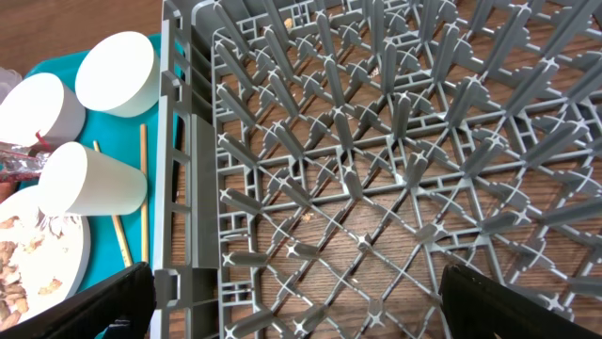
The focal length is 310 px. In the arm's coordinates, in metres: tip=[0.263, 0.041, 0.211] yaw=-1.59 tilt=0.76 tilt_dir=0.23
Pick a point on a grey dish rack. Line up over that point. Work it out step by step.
Grey dish rack: pixel (402, 114)
Spot straight below the gripper: (349, 269)
Gap right in the image ≈ 0.055 m
Gap up in the image ≈ 0.127 m
Image right, in the arm's axes = (cos(yaw), sin(yaw)) = (cos(-1.59), sin(-1.59)) = (-0.019, -1.000)
Image up, in the arm's axes = (-sin(yaw), cos(yaw)) = (1.000, -0.019)
Move = gap right × image right + gap up × image up = 0.055 × (-0.019, -1.000) + 0.127 × (1.000, -0.019) = (0.126, -0.057) m
Target = tip + move = (0.263, 0.041) + (0.126, -0.057) = (0.389, -0.016) m
Length of the move = √(0.126² + (-0.057)²) = 0.138 m
Lined up already (within 0.02 m)? 0.138 ≥ 0.02, so no
